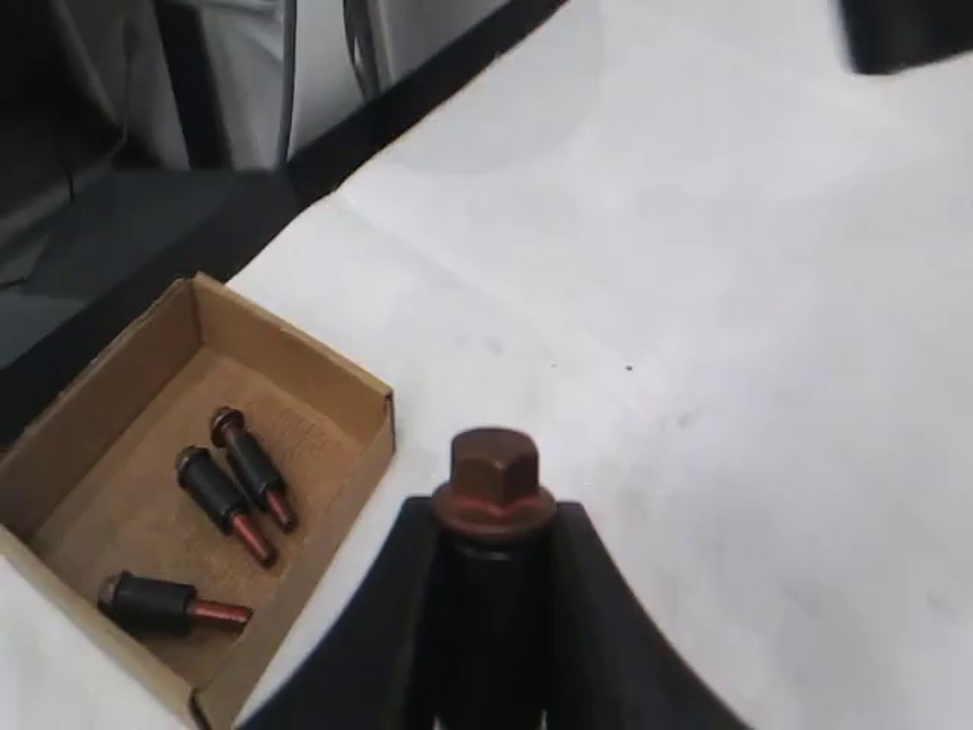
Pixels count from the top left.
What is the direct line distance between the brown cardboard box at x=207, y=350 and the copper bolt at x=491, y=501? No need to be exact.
roughly 30 centimetres
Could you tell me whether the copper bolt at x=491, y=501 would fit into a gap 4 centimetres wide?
yes
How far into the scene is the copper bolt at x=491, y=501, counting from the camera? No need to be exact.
roughly 10 centimetres
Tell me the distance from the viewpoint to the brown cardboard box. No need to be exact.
roughly 37 centimetres
